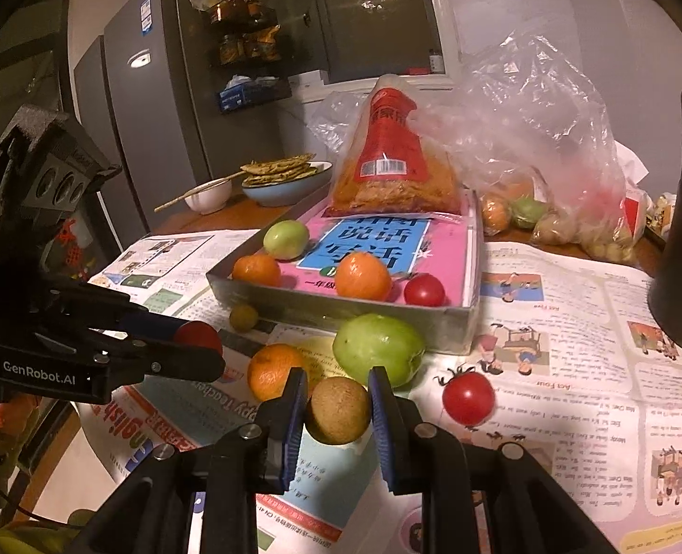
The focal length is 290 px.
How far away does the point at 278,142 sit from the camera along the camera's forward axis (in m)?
1.36

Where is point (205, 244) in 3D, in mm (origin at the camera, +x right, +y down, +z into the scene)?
(-213, -54, 421)

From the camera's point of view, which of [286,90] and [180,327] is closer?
[180,327]

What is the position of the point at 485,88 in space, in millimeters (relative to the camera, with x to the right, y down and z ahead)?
(172, -232, 263)

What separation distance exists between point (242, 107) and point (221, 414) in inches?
44.82

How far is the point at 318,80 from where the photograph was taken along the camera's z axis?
119.5cm

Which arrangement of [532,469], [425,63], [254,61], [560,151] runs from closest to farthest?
[532,469]
[560,151]
[254,61]
[425,63]

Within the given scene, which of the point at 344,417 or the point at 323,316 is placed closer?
the point at 344,417

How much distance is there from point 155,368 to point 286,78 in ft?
5.11

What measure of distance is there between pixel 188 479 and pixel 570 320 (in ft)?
0.84

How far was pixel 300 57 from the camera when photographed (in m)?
1.20

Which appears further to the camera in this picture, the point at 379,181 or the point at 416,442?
the point at 379,181

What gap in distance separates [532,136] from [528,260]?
136 millimetres

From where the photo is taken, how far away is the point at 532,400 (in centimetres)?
13.4

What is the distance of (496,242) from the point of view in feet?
0.96

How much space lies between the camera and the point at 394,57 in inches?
41.98

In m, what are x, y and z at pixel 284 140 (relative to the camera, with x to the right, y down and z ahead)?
(-0.297, -0.729, 1.396)

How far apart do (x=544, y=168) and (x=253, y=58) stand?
115.4 cm

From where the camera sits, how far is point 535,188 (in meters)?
0.28

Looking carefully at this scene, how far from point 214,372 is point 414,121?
0.36 meters

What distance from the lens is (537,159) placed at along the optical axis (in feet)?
0.82

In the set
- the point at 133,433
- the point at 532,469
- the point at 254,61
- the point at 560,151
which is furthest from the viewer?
the point at 254,61

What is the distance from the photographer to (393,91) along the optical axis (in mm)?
360
